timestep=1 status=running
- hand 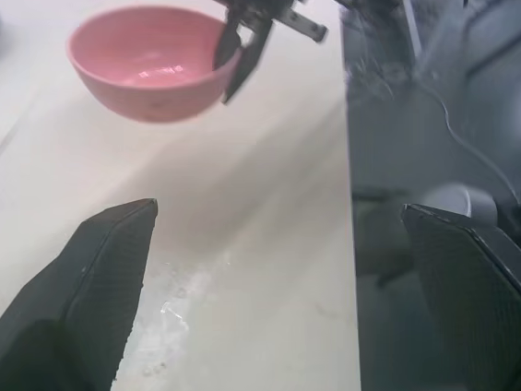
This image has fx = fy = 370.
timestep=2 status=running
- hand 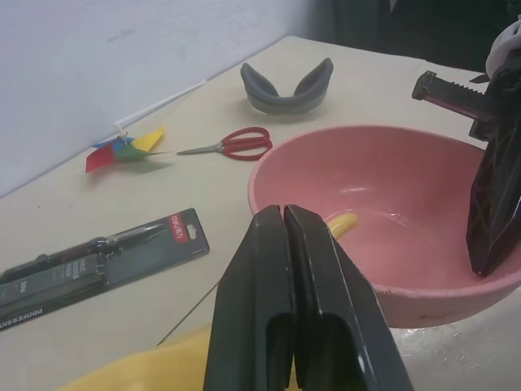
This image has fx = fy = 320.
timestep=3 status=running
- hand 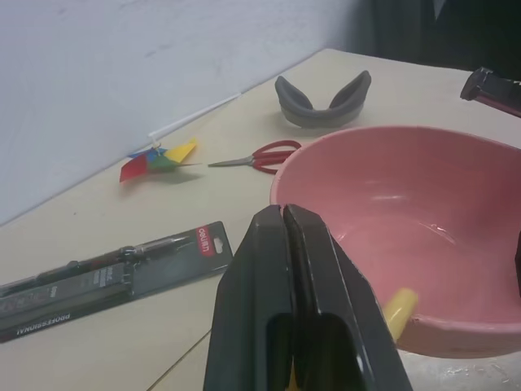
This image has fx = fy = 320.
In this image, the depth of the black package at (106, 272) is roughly 318 millimeters.
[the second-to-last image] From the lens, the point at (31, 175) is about 499 millimeters away.
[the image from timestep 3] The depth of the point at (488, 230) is 194 millimeters.
